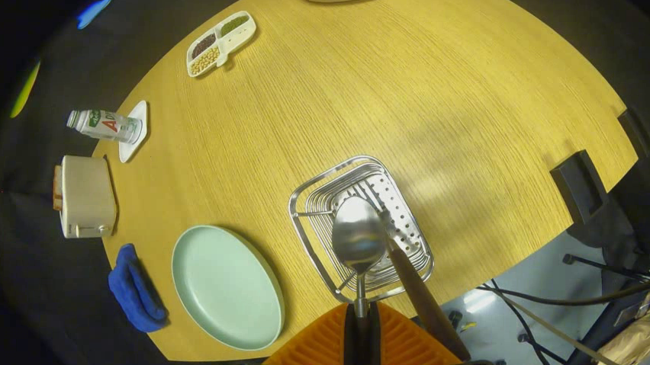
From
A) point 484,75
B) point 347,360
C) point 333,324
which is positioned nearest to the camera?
point 347,360

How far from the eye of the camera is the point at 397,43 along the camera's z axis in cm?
26.1

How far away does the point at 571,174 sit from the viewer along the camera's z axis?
151mm

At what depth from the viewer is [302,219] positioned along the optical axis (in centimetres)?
26.4

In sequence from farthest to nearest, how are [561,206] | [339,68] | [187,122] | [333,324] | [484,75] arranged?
1. [187,122]
2. [339,68]
3. [484,75]
4. [561,206]
5. [333,324]

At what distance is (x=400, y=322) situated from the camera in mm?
100

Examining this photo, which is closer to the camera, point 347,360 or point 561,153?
point 347,360

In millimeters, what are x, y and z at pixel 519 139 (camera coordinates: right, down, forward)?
(198, -59, 194)

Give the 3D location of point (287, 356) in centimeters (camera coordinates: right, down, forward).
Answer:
(-2.0, 8.1, 7.6)

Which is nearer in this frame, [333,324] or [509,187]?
[333,324]

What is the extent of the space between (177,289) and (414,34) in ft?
1.779

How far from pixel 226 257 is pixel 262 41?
0.394m

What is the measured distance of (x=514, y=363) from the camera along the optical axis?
2.018ft

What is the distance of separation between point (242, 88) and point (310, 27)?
0.156 metres

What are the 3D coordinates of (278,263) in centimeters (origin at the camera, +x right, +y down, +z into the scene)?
(-5.6, 10.5, 26.6)

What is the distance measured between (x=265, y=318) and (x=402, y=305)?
17.5 cm

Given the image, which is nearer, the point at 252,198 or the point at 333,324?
the point at 333,324

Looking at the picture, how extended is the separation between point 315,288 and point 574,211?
301 millimetres

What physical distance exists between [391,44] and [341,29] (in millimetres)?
90

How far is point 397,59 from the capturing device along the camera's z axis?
0.258 metres

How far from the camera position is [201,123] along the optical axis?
0.359m

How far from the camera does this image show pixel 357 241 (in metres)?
0.133

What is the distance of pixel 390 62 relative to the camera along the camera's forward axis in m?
0.260
